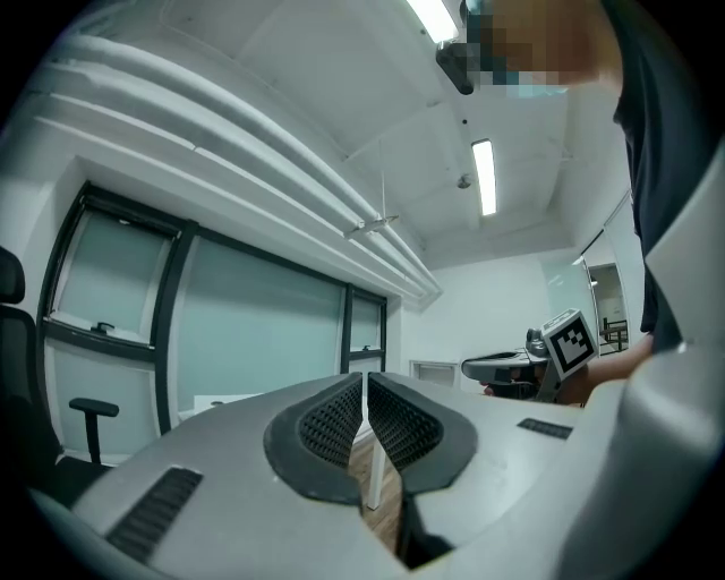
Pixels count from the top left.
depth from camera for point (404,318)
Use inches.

Approx. 114.0 in

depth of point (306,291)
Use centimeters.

Approx. 178.5 cm

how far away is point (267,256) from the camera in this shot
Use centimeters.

Approx. 141.0 cm

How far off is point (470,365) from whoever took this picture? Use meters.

Approx. 0.229 m

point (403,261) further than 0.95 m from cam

Yes

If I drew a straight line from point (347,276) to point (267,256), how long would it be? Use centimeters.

Approx. 90.6 cm

